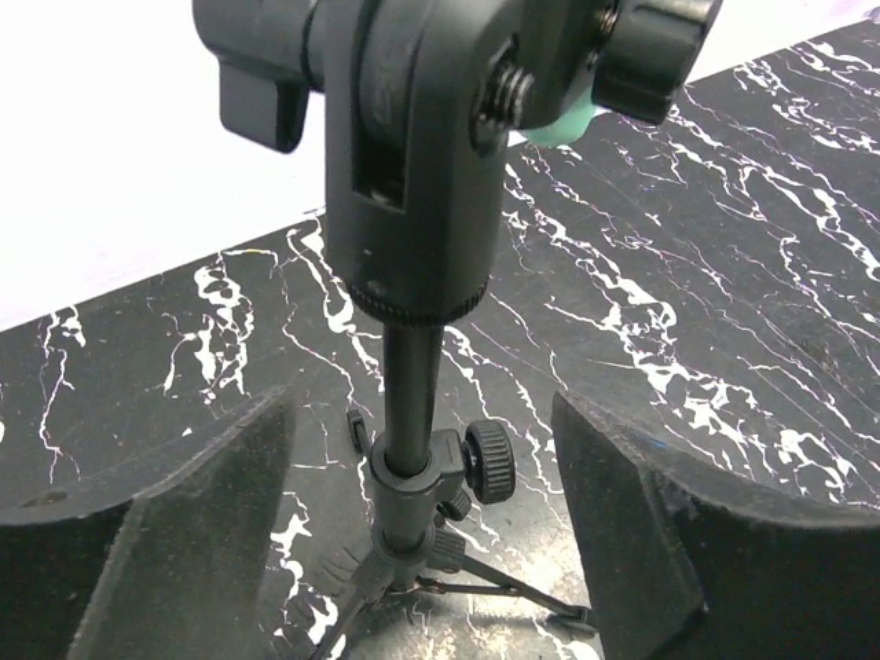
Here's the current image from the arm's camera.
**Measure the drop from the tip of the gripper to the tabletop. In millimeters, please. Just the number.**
158

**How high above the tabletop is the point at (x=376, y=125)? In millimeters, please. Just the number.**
260

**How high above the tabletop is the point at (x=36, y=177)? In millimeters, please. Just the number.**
86

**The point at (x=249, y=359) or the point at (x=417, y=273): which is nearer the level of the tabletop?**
point at (x=249, y=359)

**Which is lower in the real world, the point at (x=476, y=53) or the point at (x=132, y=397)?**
point at (x=132, y=397)

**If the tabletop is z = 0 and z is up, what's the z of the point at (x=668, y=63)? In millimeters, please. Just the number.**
258

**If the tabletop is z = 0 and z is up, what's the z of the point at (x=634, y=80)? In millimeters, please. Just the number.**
255

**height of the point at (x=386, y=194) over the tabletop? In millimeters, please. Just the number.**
252

